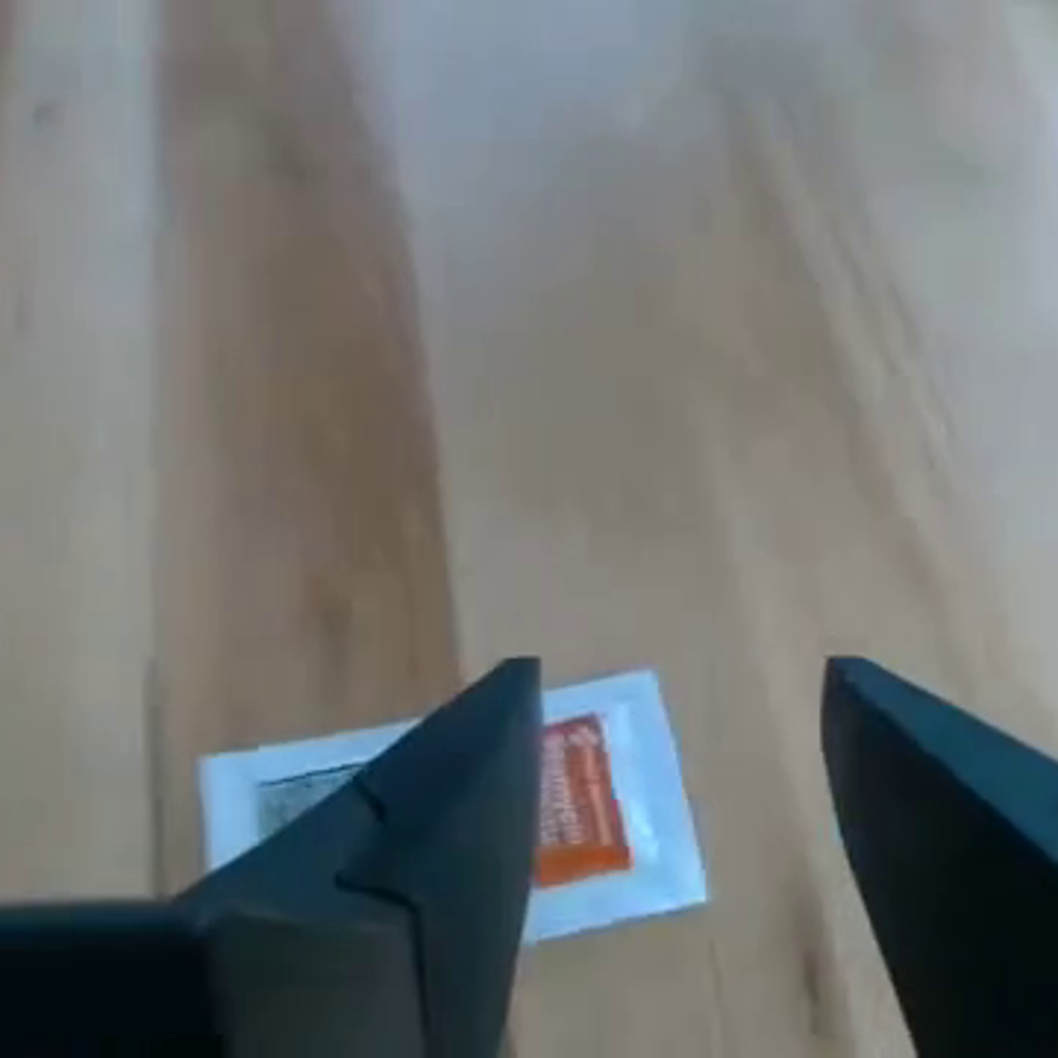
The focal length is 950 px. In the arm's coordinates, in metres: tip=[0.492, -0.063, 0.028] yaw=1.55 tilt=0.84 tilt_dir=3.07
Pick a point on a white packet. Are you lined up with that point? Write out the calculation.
White packet: at (618, 856)
Spot straight below the gripper: (658, 759)
Offset right in the picture: about -0.006 m
Offset up in the picture: about -0.013 m
Picture right, in the arm's axes = (cos(yaw), sin(yaw)) = (cos(1.55), sin(1.55)) = (0.021, 1.000)
Picture up, in the arm's axes = (-sin(yaw), cos(yaw)) = (-1.000, 0.021)
Move = offset right * picture right + offset up * picture up = -0.006 * (0.021, 1.000) + (-0.013) * (-1.000, 0.021) = (0.013, -0.006) m
Target = tip + move = (0.492, -0.063) + (0.013, -0.006) = (0.505, -0.069) m
Length of the move = sqrt(0.013^2 + (-0.006)^2) = 0.014 m
Lined up (within 0.02 m)? 0.014 < 0.02, so yes
